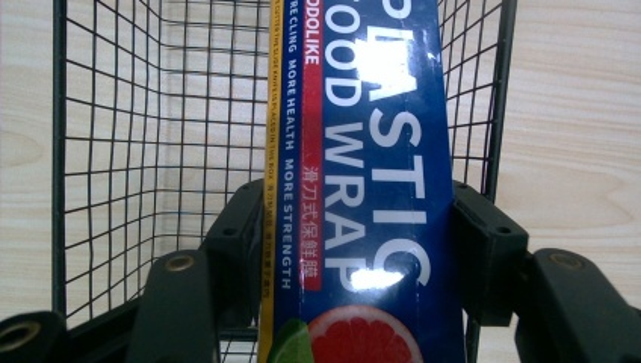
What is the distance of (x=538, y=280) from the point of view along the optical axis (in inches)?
2.51

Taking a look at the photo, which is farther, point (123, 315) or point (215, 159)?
point (215, 159)

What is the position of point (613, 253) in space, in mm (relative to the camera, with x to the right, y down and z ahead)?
(183, 45, 203)

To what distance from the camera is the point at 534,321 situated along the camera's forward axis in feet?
0.21

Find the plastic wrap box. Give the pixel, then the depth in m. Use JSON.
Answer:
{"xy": [363, 152], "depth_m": 0.081}

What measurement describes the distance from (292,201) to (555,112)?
190mm

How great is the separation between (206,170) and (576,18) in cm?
22.8

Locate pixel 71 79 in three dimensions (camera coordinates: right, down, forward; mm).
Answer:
(-135, -56, 176)

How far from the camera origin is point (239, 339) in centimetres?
19.4

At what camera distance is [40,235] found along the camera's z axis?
0.604 feet

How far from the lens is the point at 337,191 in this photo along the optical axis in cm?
7.8

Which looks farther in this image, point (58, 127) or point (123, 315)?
point (58, 127)

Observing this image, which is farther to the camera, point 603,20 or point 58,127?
point 603,20

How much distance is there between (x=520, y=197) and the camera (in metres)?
0.20

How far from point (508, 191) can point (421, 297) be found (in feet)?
0.50

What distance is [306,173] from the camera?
79 mm

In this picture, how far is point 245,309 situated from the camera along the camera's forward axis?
0.240 feet
